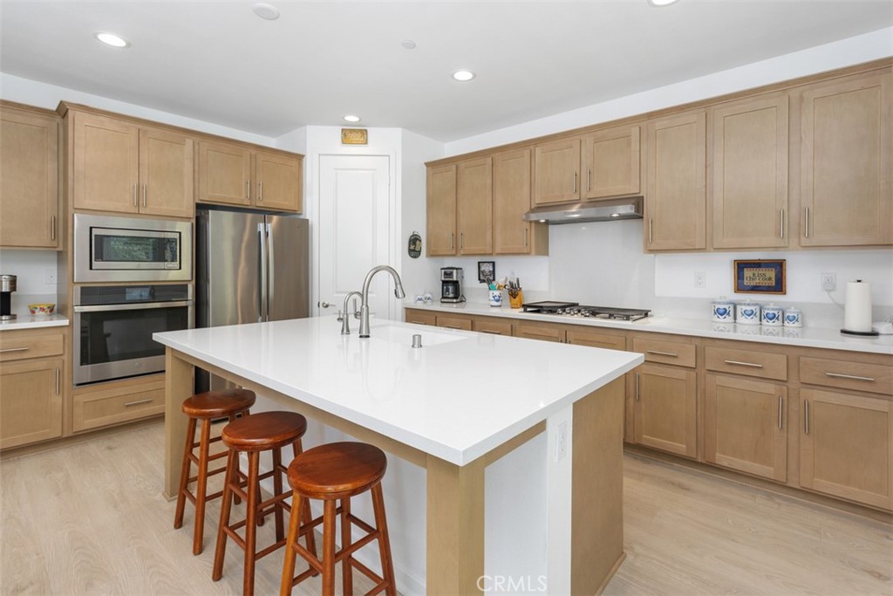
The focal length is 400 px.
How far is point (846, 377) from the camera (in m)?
2.121
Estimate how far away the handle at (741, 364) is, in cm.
223.5
